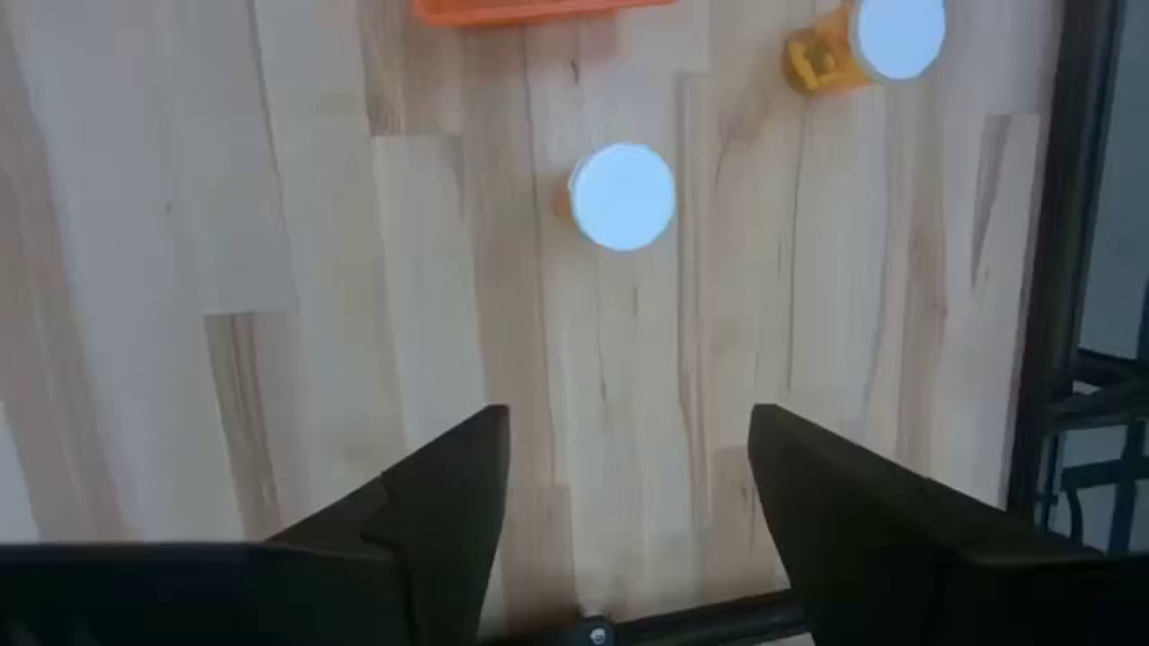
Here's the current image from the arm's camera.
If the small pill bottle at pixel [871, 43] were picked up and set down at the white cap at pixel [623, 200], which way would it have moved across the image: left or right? Left
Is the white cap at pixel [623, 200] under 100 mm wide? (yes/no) Yes
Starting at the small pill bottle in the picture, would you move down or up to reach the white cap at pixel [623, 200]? Down
